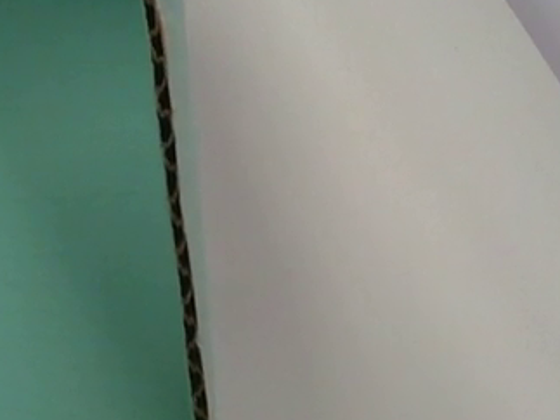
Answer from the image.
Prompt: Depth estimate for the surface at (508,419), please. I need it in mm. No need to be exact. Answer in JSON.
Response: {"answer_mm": 318}

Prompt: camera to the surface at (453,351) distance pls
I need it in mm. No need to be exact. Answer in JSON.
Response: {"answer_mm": 313}

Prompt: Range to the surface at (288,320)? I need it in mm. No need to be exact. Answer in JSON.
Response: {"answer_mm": 264}

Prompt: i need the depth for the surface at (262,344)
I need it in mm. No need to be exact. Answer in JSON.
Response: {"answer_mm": 253}

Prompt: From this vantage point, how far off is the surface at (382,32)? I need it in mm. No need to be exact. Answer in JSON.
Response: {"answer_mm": 374}

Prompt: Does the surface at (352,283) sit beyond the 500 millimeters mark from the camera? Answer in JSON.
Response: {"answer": false}

